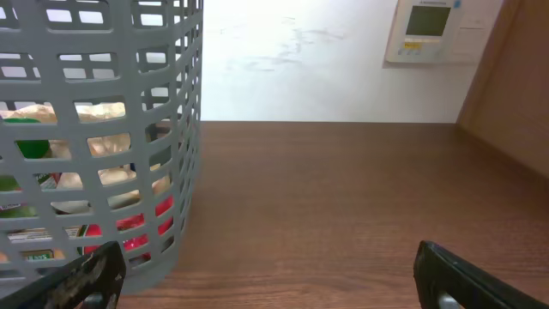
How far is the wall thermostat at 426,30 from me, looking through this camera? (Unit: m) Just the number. 0.542
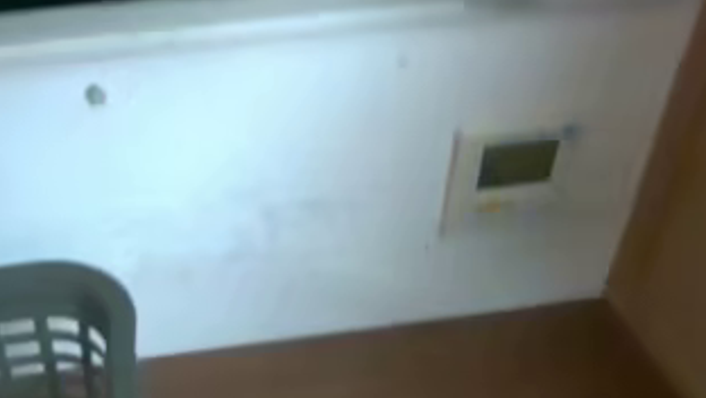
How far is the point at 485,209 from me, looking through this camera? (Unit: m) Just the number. 0.792
